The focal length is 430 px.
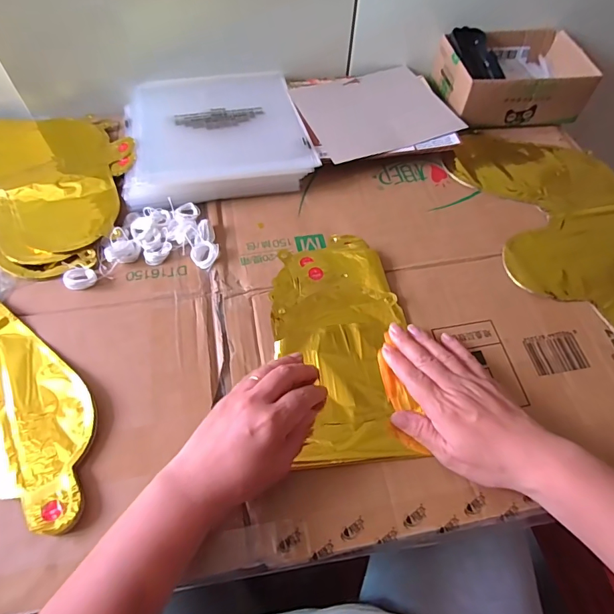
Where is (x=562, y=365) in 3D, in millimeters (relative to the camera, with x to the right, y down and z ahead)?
(251, 57, 428)

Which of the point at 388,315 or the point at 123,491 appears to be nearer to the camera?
the point at 123,491

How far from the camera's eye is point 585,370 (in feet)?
1.398

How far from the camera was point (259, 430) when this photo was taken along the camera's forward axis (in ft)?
1.028

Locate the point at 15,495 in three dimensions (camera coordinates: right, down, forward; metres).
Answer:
(-0.232, 0.149, 0.339)

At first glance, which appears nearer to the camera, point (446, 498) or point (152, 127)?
point (446, 498)

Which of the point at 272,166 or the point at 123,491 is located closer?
the point at 123,491

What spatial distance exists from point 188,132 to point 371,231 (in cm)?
27.0

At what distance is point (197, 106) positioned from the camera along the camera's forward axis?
57.5 cm

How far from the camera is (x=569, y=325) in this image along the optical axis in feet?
1.469

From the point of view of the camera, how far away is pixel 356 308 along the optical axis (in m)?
0.439

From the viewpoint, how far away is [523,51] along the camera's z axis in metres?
0.641

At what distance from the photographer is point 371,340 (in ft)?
1.395

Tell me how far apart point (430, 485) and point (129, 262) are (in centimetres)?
37.3

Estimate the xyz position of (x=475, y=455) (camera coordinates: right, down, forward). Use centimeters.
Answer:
(13.2, 11.6, 34.0)

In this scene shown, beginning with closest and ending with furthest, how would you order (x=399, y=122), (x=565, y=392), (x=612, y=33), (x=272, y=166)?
1. (x=565, y=392)
2. (x=272, y=166)
3. (x=399, y=122)
4. (x=612, y=33)

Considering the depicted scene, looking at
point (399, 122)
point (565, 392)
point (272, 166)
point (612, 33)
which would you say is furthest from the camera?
point (612, 33)

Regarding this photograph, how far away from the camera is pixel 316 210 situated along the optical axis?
20.33 inches

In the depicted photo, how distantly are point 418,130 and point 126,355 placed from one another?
1.486 ft

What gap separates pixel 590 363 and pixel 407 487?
0.748 ft

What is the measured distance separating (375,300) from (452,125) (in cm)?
29.1

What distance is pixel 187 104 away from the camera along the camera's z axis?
577 mm

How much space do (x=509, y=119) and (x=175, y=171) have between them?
18.22 inches
